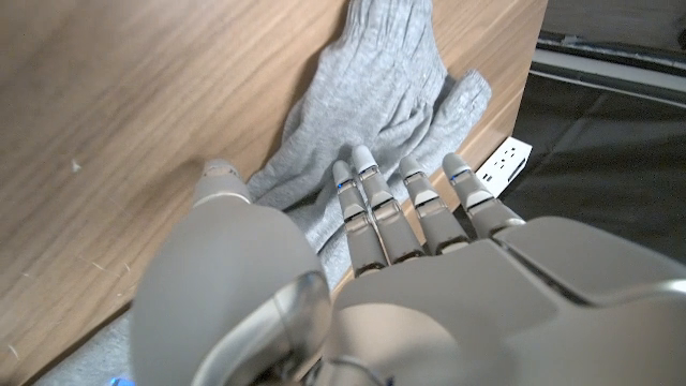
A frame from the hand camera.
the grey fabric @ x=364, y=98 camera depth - 16.7 centimetres
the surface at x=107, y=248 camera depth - 15.1 centimetres
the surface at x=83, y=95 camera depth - 11.2 centimetres
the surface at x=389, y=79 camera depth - 16.8 centimetres
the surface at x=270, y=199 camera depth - 18.7 centimetres
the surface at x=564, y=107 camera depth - 50.0 centimetres
